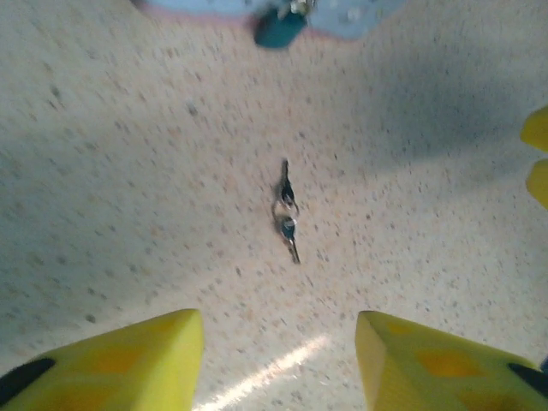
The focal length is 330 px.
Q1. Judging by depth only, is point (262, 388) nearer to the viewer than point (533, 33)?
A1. yes

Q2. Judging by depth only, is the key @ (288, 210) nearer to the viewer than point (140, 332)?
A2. no

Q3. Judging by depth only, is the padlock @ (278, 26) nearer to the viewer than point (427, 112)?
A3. yes

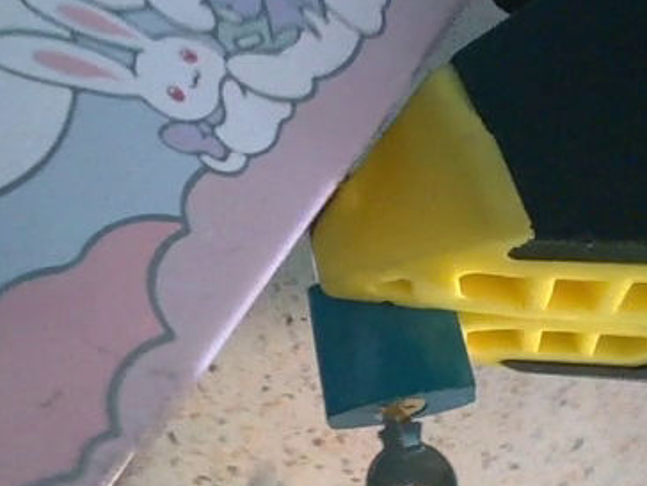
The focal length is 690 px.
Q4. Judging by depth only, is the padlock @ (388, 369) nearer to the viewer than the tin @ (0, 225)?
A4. no

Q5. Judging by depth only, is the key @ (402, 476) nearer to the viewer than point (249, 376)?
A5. yes

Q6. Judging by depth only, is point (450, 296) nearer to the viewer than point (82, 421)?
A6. no

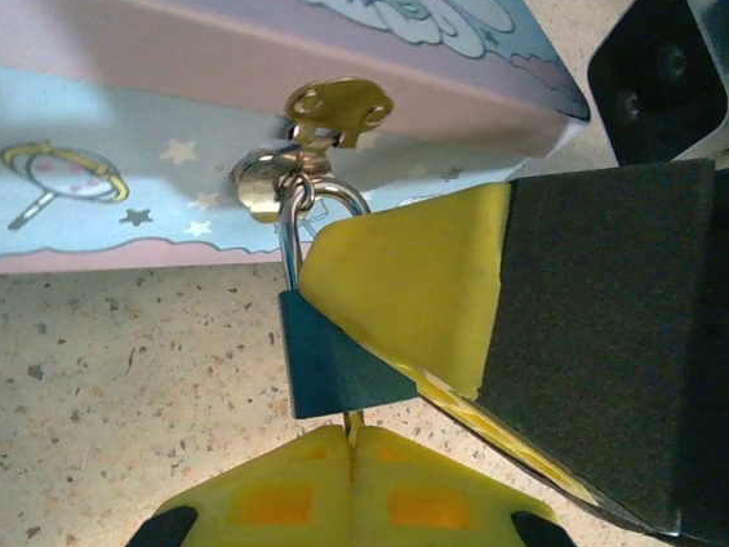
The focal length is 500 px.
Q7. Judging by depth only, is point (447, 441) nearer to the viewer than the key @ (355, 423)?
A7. no

